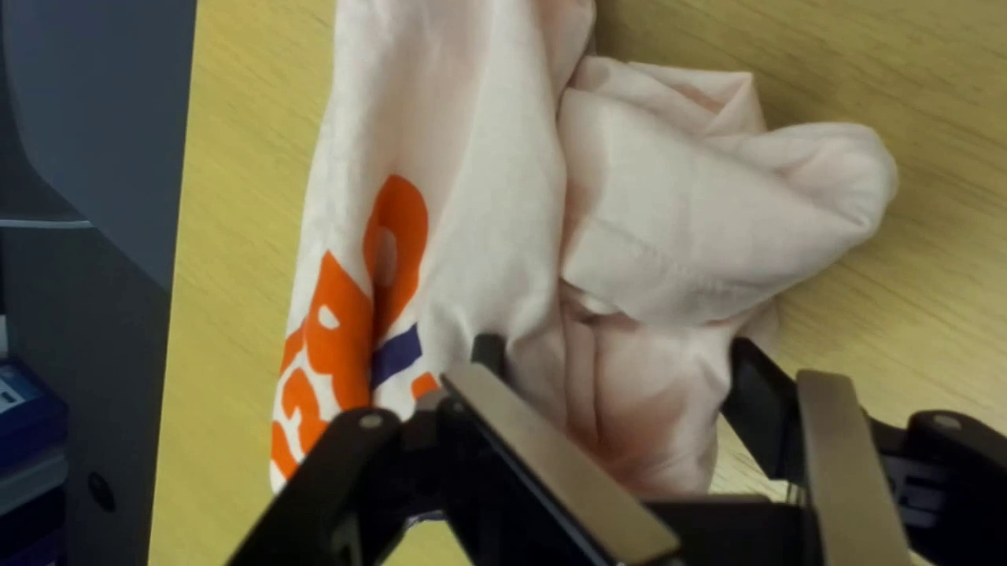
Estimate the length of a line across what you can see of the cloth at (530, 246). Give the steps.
Actual span ≈ 15.7 cm
Endpoints: (301, 243), (845, 251)
Span in the image = √((845 - 301)² + (251 - 243)²) = 544 px
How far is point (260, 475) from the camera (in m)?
0.369
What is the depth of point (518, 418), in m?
0.107
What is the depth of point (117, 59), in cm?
65.2
